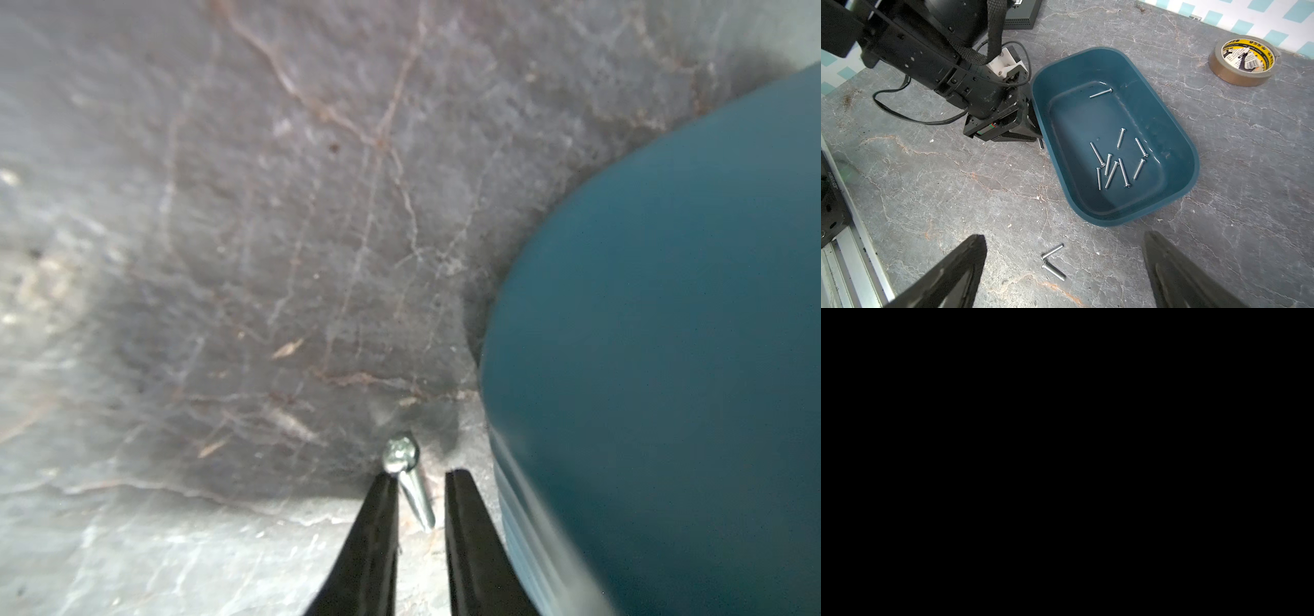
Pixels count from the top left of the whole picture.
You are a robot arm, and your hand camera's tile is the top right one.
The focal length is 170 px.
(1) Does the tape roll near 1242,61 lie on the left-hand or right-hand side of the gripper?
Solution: right
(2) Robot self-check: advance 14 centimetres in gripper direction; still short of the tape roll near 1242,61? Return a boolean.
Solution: True
